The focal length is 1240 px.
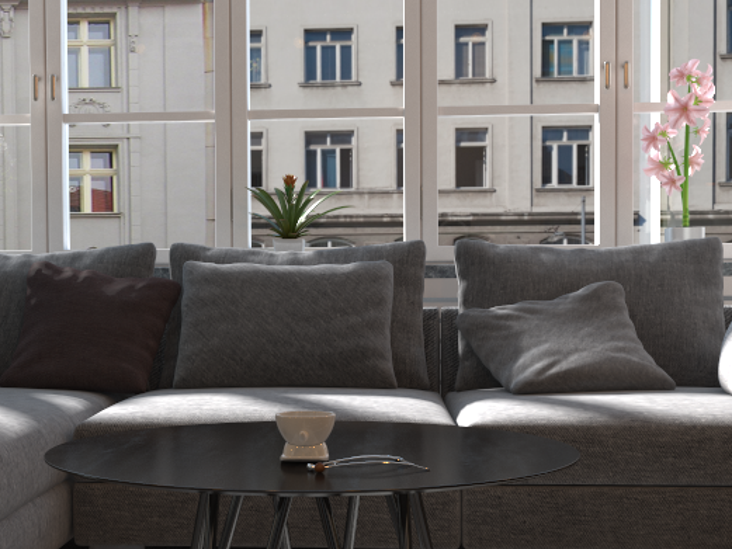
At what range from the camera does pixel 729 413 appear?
307cm

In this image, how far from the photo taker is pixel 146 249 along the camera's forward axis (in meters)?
3.97

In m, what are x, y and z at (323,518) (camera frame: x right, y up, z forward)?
(-0.06, -0.36, 1.82)

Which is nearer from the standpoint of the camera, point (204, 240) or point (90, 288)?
point (90, 288)

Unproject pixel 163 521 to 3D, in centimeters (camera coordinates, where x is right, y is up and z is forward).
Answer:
(-50, -61, 300)

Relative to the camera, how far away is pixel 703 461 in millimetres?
2980

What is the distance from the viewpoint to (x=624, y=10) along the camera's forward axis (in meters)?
4.52

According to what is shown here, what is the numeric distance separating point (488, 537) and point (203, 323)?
1155 millimetres

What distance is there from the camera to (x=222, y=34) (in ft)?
14.9

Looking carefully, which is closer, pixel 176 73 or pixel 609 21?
pixel 609 21

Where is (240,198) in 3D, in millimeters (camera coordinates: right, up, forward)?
(-458, 276, 4535)

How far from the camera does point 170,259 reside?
397 cm

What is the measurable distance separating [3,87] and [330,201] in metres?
17.5

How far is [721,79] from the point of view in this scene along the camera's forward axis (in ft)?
173

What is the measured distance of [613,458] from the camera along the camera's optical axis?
2.98m

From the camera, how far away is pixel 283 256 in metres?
3.97

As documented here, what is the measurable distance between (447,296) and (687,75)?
1.09m

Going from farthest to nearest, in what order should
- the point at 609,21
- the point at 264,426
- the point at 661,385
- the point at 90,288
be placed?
the point at 609,21, the point at 90,288, the point at 661,385, the point at 264,426

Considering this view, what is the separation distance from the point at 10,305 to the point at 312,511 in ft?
4.53

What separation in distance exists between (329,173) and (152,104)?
936 centimetres

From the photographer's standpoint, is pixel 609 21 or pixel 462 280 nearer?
pixel 462 280

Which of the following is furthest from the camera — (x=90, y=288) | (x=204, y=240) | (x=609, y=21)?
(x=204, y=240)

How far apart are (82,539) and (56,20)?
2.26 m
